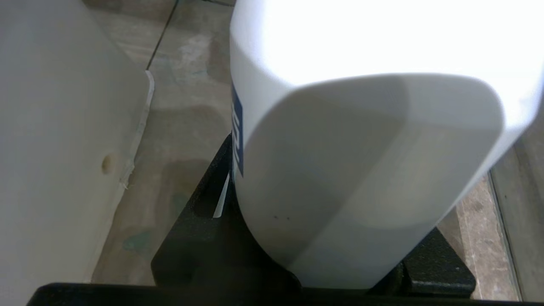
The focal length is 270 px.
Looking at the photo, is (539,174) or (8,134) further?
(539,174)

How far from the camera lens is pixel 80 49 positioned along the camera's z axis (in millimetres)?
188

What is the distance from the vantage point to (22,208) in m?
0.160

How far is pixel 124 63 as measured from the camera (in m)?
0.251

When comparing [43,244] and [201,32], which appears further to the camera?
[201,32]

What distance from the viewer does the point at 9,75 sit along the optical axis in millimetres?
140

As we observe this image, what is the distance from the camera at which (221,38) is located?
0.374 metres

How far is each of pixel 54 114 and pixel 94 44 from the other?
6.4cm

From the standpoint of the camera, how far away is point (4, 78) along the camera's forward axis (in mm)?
138

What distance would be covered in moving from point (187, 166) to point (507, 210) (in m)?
0.331

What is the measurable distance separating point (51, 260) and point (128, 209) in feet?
0.271

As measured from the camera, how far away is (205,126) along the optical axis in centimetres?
31.7

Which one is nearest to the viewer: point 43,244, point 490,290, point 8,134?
point 8,134

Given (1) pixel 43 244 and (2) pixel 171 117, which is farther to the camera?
(2) pixel 171 117

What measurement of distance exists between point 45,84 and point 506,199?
0.401 metres

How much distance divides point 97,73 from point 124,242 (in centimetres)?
15.5

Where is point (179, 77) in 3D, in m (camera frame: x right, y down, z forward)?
(-0.116, -0.092, 0.338)

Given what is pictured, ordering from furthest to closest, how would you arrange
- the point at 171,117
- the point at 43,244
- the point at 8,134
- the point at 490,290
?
the point at 171,117
the point at 490,290
the point at 43,244
the point at 8,134

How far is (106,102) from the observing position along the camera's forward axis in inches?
9.04

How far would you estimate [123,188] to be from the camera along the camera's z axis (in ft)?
0.897

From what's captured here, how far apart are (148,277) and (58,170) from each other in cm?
12.6

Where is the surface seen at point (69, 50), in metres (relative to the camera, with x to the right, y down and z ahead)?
(-0.135, -0.068, 0.179)

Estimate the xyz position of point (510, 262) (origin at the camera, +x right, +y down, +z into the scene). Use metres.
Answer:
(0.221, 0.103, 0.248)
